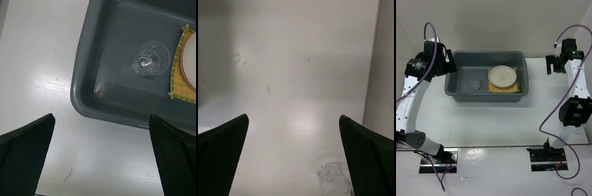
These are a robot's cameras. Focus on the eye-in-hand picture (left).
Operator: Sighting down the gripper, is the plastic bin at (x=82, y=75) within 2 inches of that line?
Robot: No
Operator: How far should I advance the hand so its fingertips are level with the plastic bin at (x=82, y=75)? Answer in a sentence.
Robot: Counting only the direction the gripper points, the plastic bin at (x=82, y=75) is ahead of the jaw tips by 6.4 inches.
